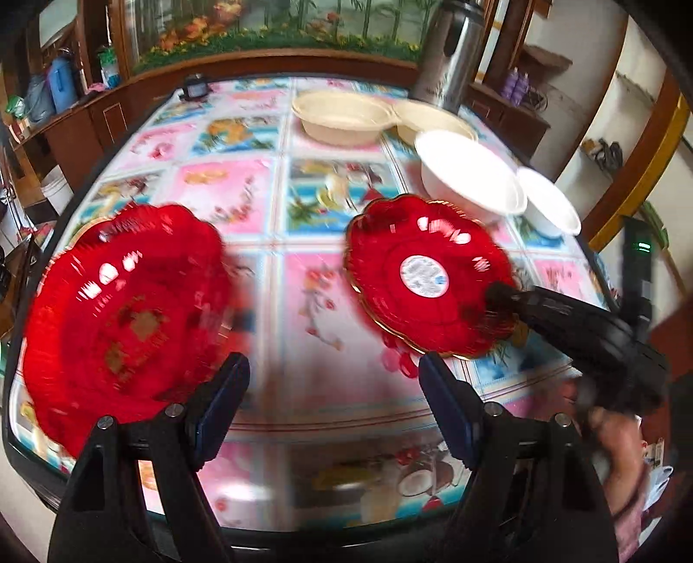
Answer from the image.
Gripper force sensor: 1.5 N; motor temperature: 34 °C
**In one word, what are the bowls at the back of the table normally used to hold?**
Food

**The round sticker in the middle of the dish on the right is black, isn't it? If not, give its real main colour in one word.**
White

**camera to the large white bowl located at (468, 177) distance pls
Answer in inches.**
roughly 11.9 in

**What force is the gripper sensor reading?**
1.5 N

**In this picture, how far from the camera is the small white bowl located at (550, 208)? Answer in inches.**
roughly 12.2 in

**Compute the depth of the large red plate located at (126, 312) in camera coordinates. Answer in inches.**
roughly 6.9 in

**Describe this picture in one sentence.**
Two shiny red dishes and several pale bowls sit on a table with a colourful patterned cover, with black gripper jaws in the foreground.

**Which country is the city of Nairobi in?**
Nairobi is in Kenya.

